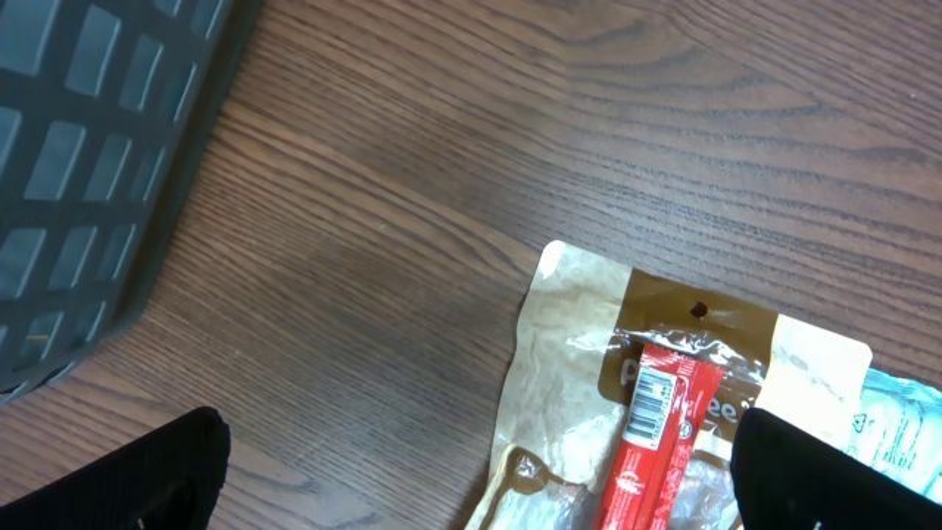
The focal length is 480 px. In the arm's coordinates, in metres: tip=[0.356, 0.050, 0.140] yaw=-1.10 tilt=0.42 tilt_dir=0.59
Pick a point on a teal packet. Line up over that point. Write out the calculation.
Teal packet: pixel (898, 420)
Spot straight below the gripper: (486, 322)
Gap right in the picture ≈ 0.188 m
Gap up in the picture ≈ -0.040 m
Picture right, in the arm's axes = (cos(yaw), sin(yaw)) = (cos(-1.10), sin(-1.10)) = (0.454, -0.891)
Picture up, in the arm's axes = (-sin(yaw), cos(yaw)) = (0.891, 0.454)
Move = gap right * picture right + gap up * picture up = 0.188 * (0.454, -0.891) + (-0.040) * (0.891, 0.454) = (0.050, -0.186) m
Target = tip + move = (0.356, 0.050) + (0.050, -0.186) = (0.406, -0.136) m
Length of the move = sqrt(0.050^2 + (-0.186)^2) = 0.193 m
Already lined up (within 0.02 m)? 0.193 >= 0.02, so no
